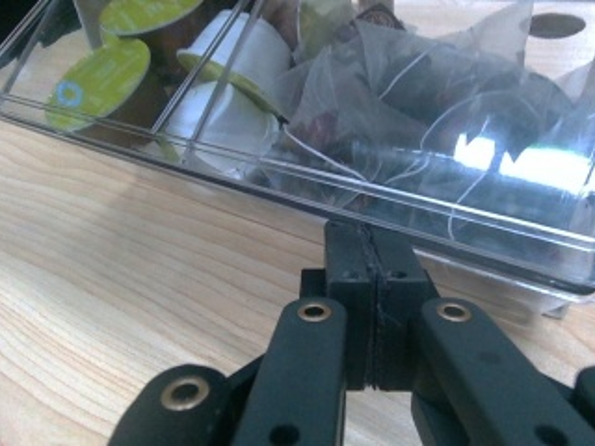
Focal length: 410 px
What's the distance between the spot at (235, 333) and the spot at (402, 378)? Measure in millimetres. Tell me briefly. It's about 118 mm.
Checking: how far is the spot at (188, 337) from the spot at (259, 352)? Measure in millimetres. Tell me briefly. I get 36 mm.
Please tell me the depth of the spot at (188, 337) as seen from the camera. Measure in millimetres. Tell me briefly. Close to 189 mm.
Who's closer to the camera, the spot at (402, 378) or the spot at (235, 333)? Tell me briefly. I'd say the spot at (402, 378).
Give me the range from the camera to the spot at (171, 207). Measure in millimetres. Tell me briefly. The camera is 255 mm from the spot at (171, 207).
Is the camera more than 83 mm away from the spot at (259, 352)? Yes.
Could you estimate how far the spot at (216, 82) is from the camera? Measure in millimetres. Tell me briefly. 175 mm.
